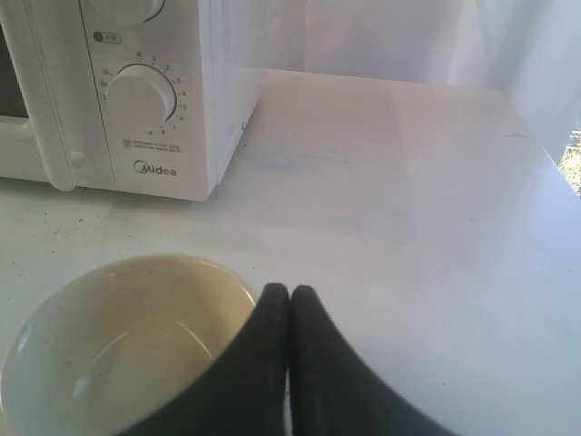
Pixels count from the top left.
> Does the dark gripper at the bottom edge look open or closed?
It looks closed, or very nearly so, with its two tips side by side.
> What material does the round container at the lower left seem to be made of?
It seems to be made of smooth plastic.
> In terms of distance from the camera, does the bowl at (119, 349) exceed the point at (31, 177)?
No
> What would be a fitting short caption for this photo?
Gripper beside a bowl and a Midea microwave
